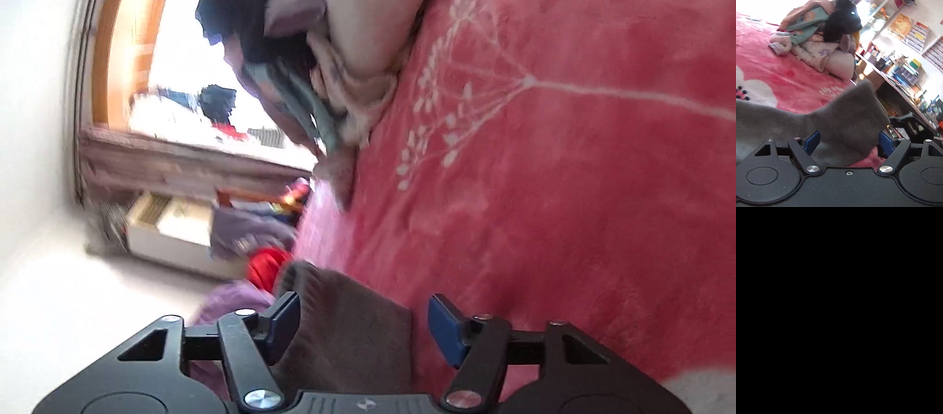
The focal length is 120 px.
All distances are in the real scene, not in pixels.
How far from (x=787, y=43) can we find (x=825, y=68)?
18.8 cm

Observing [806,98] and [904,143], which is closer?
[904,143]

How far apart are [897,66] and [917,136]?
4.616 feet

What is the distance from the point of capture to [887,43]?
1601 mm

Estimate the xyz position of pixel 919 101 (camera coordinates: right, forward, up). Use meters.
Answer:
(0.914, 1.204, 0.021)

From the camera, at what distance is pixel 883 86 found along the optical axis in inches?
43.41

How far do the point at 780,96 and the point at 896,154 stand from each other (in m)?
0.232

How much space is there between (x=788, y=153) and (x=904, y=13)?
2248 millimetres

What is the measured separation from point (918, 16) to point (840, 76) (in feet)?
6.040

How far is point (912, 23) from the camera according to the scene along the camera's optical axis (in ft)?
4.356

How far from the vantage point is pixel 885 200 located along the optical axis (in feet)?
0.122

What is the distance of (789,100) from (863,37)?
6.187ft

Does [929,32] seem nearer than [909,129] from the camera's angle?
No

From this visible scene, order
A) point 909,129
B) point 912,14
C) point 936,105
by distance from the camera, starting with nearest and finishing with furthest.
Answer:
1. point 909,129
2. point 936,105
3. point 912,14

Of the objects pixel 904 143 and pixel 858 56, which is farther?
pixel 858 56

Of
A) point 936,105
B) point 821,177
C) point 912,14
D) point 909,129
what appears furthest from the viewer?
point 912,14

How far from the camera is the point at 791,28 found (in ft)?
1.413

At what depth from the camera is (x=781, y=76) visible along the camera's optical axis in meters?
0.281

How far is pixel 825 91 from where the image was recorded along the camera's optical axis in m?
0.374

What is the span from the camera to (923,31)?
123.5 centimetres

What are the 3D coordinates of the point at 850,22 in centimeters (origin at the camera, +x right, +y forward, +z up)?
(4.0, 46.3, 36.0)

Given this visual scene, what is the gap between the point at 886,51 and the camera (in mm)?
1559

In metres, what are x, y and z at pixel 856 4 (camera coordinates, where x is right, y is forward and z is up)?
(0.255, 1.617, 1.727)
